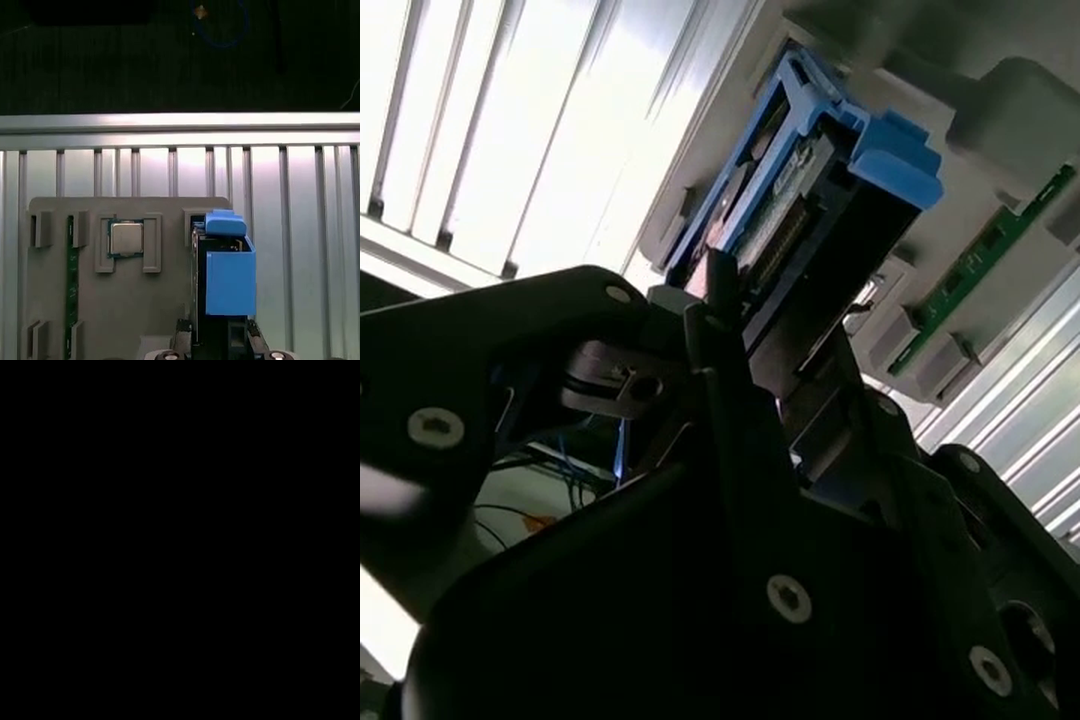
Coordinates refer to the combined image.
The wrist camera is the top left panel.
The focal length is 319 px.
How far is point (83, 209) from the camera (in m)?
0.323
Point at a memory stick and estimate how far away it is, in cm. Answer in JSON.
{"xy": [70, 280], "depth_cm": 30.2}
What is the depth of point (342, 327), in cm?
33.5
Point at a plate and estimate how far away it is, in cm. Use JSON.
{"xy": [151, 309], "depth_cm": 32.1}
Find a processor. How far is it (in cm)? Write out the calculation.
Location: (127, 236)
Edges: (126, 221), (126, 256)
Apparent size = 256 - 221 = 35 px
Real size ~ 3.5 cm
Depth = focal length * real size / apparent size = 319 * 3.5 / 35 = 31.9 cm
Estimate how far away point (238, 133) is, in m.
0.343
